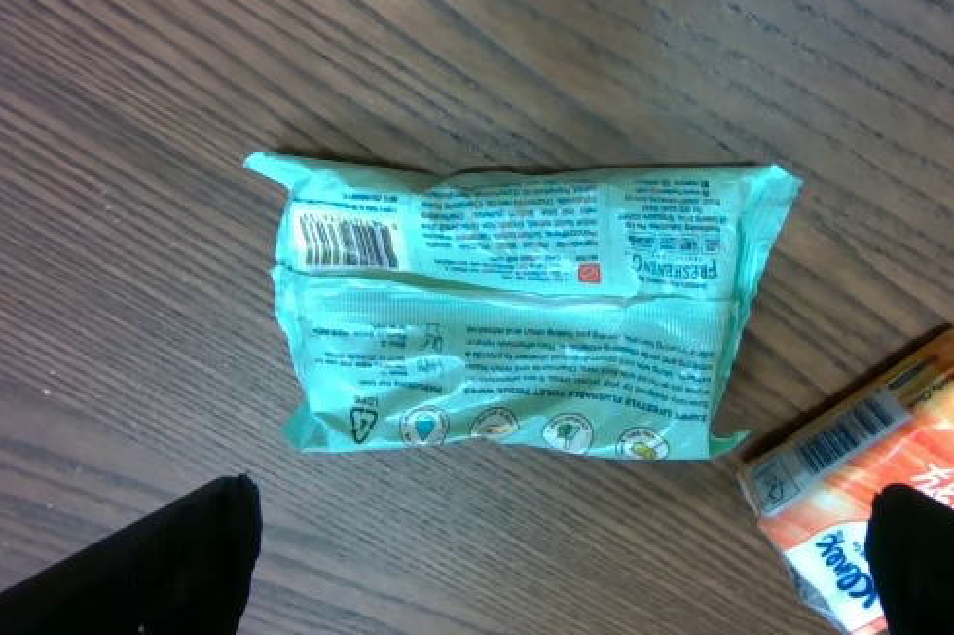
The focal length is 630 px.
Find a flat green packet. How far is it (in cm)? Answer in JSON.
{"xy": [516, 314], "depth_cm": 15.2}
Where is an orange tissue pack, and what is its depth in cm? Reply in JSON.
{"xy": [927, 470], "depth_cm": 15.9}
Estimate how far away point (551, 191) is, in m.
0.142
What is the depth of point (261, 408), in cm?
18.8
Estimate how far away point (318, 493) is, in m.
0.196
